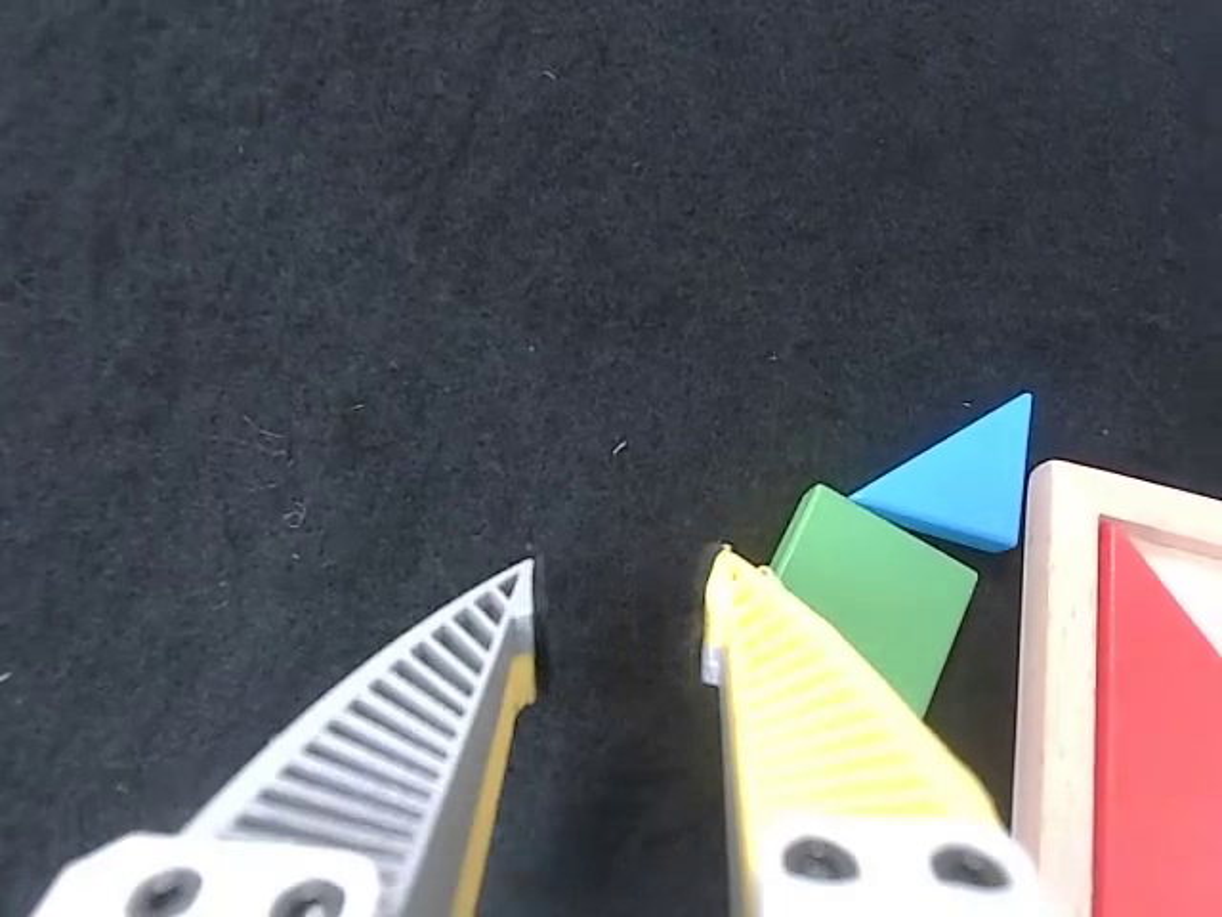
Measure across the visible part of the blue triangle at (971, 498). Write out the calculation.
True span ~ 2.4 cm
Edge pixels: (939, 443), (1003, 552)
Span in the image = sqrt((1003 - 939)**2 + (552 - 443)**2) = 126 px
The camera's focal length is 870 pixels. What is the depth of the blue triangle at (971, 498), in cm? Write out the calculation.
Depth = focal length * true span / span in the image = 870 * 2.4 / 126 = 16.6 cm
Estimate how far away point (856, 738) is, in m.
0.095
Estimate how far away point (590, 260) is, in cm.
18.6
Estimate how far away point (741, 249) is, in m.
0.191
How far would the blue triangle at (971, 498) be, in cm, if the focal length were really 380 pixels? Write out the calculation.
Depth = focal length * true span / span in the image = 380 * 2.4 / 126 = 7.2 cm
